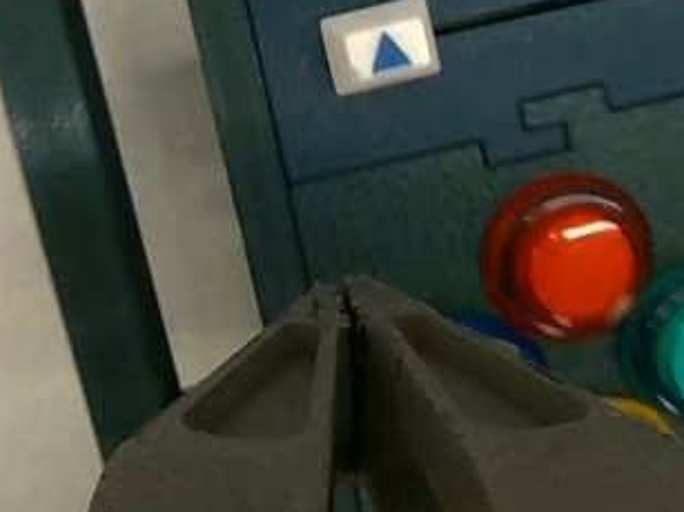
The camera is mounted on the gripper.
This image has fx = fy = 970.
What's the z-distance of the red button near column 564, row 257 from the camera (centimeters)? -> I'd say 18.2 centimeters.
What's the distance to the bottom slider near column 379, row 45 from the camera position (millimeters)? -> About 167 millimeters.
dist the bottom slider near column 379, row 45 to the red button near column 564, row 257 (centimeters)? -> Around 5.2 centimeters, point to point.
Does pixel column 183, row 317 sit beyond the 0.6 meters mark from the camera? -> no
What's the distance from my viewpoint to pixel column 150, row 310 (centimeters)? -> It's about 18.6 centimeters away.
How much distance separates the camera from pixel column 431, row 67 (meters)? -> 0.172 meters from the camera.
